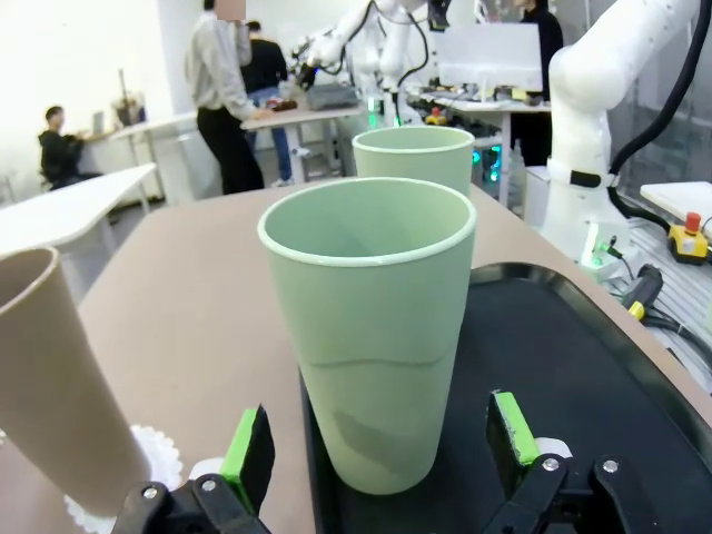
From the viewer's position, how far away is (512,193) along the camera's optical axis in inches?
98.93

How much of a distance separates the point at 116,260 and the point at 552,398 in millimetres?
583

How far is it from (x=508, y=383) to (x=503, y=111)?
205.9cm

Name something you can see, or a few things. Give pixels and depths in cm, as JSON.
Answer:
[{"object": "emergency-stop button", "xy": [692, 228], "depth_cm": 61.7}, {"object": "coaster", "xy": [155, 458], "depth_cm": 24.0}]

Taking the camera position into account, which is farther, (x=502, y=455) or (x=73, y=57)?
(x=73, y=57)

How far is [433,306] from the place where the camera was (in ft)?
0.450

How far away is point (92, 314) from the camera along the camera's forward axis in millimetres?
412

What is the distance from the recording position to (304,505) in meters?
0.211

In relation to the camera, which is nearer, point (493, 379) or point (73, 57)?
point (493, 379)

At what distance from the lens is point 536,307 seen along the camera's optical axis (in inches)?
13.82

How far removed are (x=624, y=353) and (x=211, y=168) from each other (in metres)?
3.897

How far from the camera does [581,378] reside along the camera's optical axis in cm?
26.9

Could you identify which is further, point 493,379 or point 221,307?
point 221,307

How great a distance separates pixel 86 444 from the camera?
17.0cm

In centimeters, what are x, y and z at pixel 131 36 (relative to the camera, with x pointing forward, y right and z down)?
(293.4, -210.7, -223.6)

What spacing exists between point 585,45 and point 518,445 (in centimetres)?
60.8

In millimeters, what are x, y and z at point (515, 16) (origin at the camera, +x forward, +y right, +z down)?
(3543, 1746, -2803)

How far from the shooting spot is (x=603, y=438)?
21.9 cm
